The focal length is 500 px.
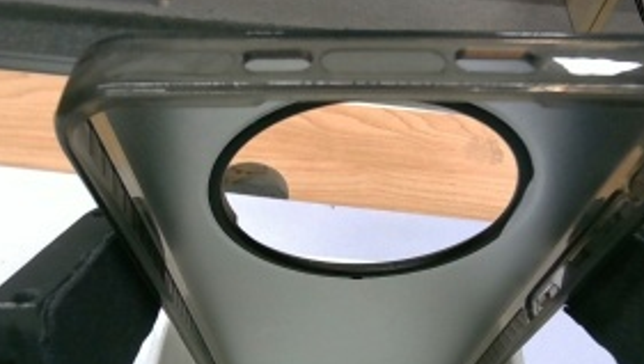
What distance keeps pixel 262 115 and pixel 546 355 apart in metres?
0.22

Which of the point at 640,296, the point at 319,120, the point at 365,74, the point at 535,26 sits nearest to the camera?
the point at 365,74

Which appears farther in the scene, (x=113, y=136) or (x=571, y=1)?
(x=571, y=1)

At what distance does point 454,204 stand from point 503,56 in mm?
244

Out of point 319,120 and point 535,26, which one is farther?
point 535,26

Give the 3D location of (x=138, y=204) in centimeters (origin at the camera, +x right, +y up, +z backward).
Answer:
(-2.5, -0.3, -6.8)

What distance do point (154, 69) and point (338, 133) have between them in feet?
0.91

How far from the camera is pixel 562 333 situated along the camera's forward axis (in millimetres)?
234

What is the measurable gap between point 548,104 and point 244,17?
1432 millimetres

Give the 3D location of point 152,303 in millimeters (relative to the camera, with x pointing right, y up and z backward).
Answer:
(-31, -22, -92)

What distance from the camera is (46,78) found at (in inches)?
13.86

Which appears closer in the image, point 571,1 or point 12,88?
point 12,88

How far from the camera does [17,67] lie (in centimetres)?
126.0

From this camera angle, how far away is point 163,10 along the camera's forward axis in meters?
1.40

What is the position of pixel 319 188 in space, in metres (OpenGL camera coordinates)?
(-0.001, -0.004, -0.298)

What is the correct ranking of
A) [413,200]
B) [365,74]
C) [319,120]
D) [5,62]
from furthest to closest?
[5,62] → [319,120] → [413,200] → [365,74]

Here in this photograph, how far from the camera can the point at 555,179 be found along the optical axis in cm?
6.3

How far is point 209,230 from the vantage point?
0.240 feet

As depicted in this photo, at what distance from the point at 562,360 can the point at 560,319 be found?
0.066 feet

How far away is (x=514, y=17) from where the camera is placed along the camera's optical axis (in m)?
1.41

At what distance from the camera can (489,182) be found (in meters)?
0.30

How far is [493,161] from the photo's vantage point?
311mm

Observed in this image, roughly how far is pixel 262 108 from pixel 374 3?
1.48 m
